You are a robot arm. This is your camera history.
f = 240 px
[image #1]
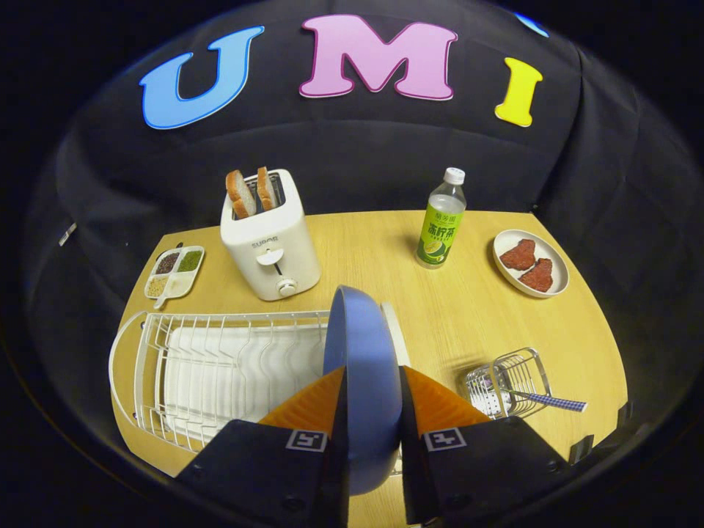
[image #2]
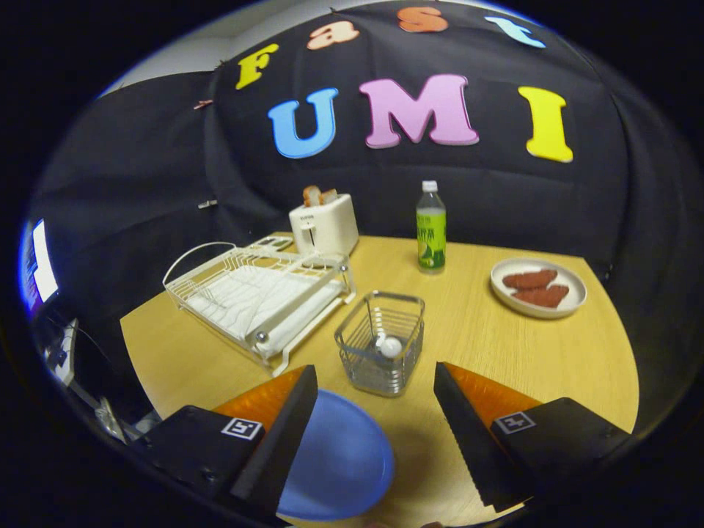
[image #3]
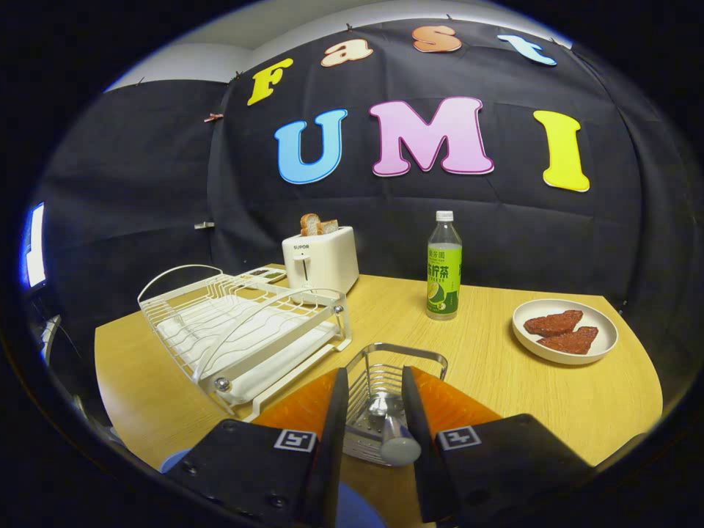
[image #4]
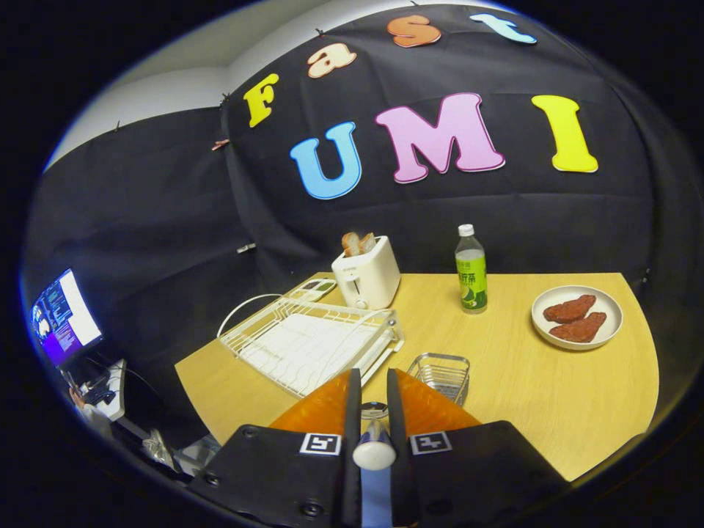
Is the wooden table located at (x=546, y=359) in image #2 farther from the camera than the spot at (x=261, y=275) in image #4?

Nope

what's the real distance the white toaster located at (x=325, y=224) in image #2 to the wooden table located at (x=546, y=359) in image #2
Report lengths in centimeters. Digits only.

51.0

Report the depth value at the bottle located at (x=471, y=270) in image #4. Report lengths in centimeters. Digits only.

41.5

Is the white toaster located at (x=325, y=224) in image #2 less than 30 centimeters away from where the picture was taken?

Nope

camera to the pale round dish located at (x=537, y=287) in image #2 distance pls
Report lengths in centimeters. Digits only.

33.7

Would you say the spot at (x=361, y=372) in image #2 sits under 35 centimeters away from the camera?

Yep

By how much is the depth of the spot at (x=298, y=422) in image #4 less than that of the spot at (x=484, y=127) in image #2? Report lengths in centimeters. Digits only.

41.2

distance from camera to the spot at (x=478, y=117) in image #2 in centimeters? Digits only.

48.0

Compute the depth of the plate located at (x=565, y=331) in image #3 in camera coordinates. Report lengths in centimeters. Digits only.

24.8

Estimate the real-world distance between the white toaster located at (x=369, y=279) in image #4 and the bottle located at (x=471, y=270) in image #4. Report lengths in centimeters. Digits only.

23.3

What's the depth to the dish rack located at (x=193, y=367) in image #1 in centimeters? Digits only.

29.4

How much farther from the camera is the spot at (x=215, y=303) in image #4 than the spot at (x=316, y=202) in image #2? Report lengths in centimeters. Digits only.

39.5

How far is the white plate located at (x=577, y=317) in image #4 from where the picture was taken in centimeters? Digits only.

28.0

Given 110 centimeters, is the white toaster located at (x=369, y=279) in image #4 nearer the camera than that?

Yep

